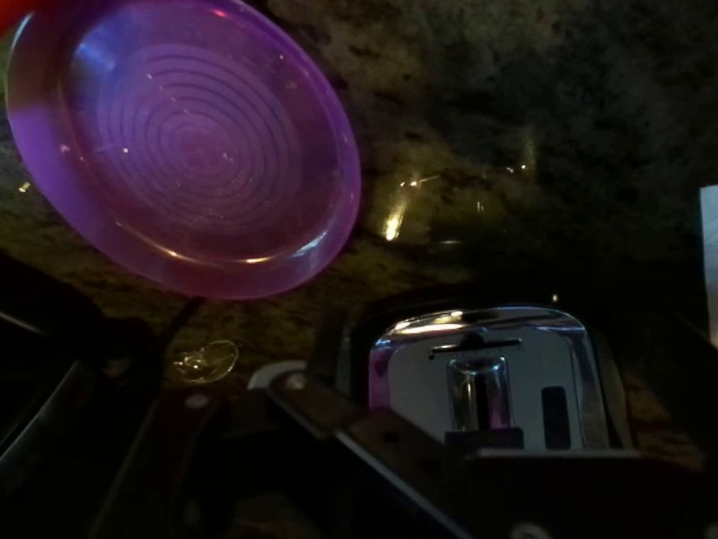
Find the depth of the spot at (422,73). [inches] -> 10.9in
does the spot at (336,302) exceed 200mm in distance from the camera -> Yes
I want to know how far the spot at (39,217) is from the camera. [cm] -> 36.4cm
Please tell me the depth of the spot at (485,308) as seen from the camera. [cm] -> 32.7cm
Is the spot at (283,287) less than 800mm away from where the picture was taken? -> Yes
